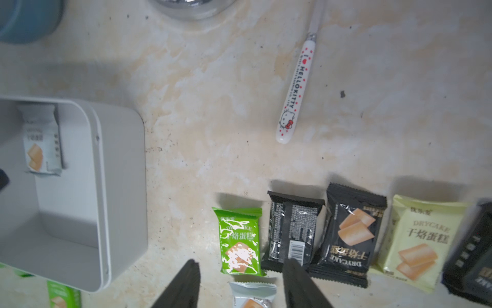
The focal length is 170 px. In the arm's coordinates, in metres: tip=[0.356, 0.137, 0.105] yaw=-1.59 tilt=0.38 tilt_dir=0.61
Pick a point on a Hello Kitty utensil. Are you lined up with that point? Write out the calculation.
Hello Kitty utensil: at (291, 108)
Going straight down, the gripper lands at: (263, 196)
Error right in the picture ≈ 0.023 m
Error up in the picture ≈ 0.083 m
Picture right, in the arm's axes = (cos(yaw), sin(yaw)) = (cos(-1.59), sin(-1.59)) = (-0.019, -1.000)
Picture up, in the arm's axes = (-sin(yaw), cos(yaw)) = (1.000, -0.019)
Move = error right × picture right + error up × picture up = 0.023 × (-0.019, -1.000) + 0.083 × (1.000, -0.019) = (0.083, -0.025) m
New position = tip + move = (0.356, 0.137) + (0.083, -0.025) = (0.439, 0.112) m
Distance to move = √(0.083² + (-0.025)²) = 0.087 m
Lined up (within 0.02 m)? 0.087 ≥ 0.02, so no
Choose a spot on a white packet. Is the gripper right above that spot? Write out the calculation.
White packet: at (253, 294)
Going straight down, the gripper lands at: (263, 196)
Error right in the picture ≈ -0.007 m
Error up in the picture ≈ -0.102 m
Picture right, in the arm's axes = (cos(yaw), sin(yaw)) = (cos(-1.59), sin(-1.59)) = (-0.019, -1.000)
Picture up, in the arm's axes = (-sin(yaw), cos(yaw)) = (1.000, -0.019)
Move = error right × picture right + error up × picture up = -0.007 × (-0.019, -1.000) + (-0.102) × (1.000, -0.019) = (-0.102, 0.009) m
New position = tip + move = (0.356, 0.137) + (-0.102, 0.009) = (0.254, 0.146) m
Distance to move = √((-0.102)² + 0.009²) = 0.102 m
Lined up (within 0.02 m)? 0.102 ≥ 0.02, so no
